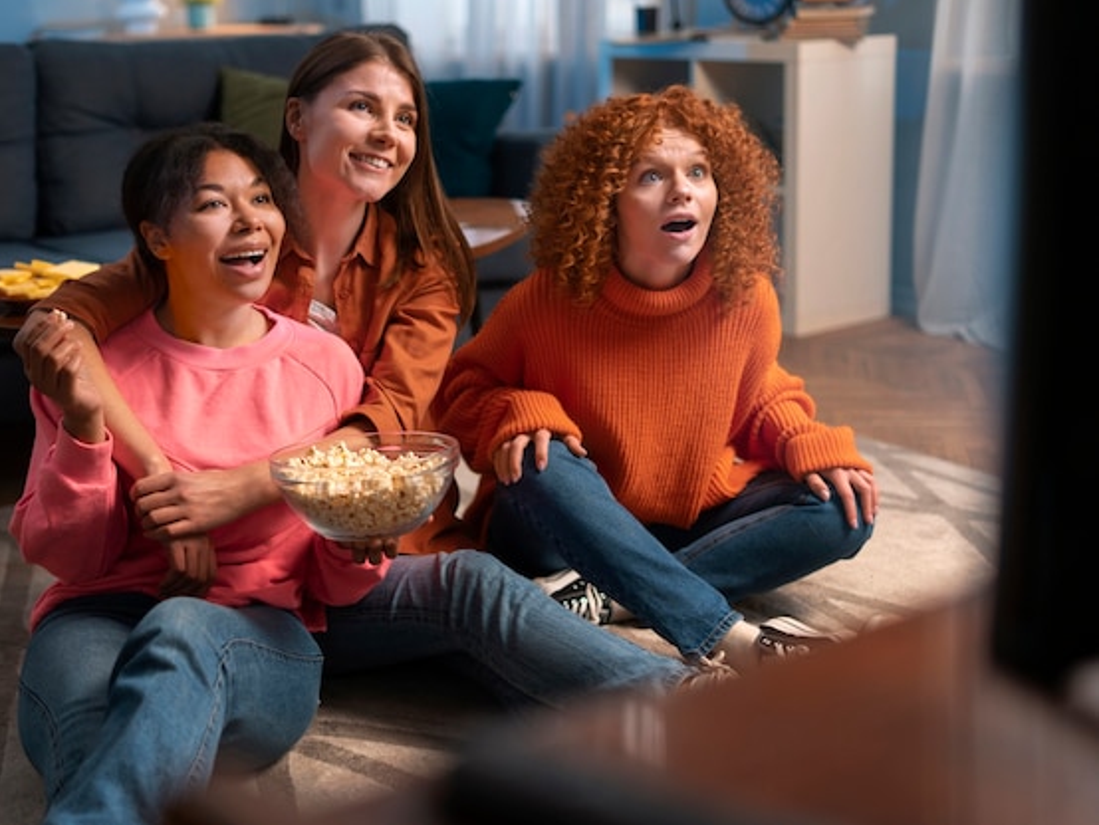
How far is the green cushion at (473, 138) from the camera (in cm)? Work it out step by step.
Opposite edges: (472, 79), (472, 196)
Actual span ≈ 27.8 cm
Span in the image = 196 - 79 = 117 px
Focal length ≈ 1640 px
Depth = focal length · actual span / span in the image = 1640 · 27.8 / 117 = 389.7 cm
